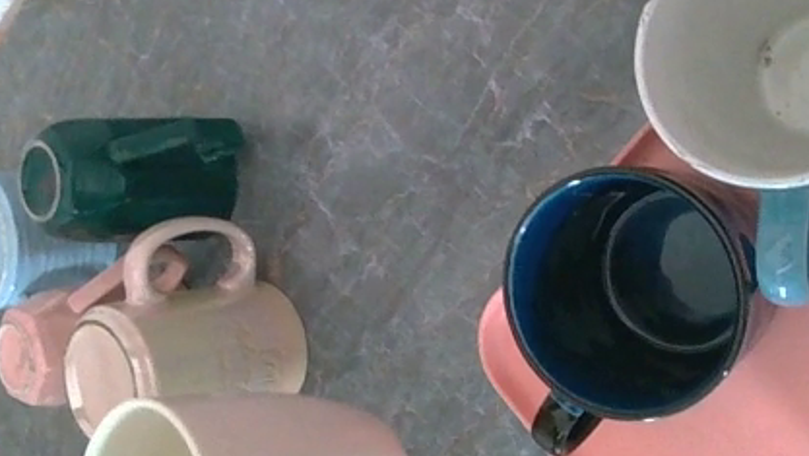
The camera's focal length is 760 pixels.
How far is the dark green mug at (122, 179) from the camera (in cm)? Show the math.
Physical size ≈ 12.7 cm
Edges: (20, 179), (237, 179)
Size in pixels = 237 − 20 = 217 px
Distance = focal length × physical size / size in pixels = 760 × 12.7 / 217 = 44.5 cm
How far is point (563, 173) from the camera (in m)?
0.37
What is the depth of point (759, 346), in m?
0.32
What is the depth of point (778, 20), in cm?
29.1
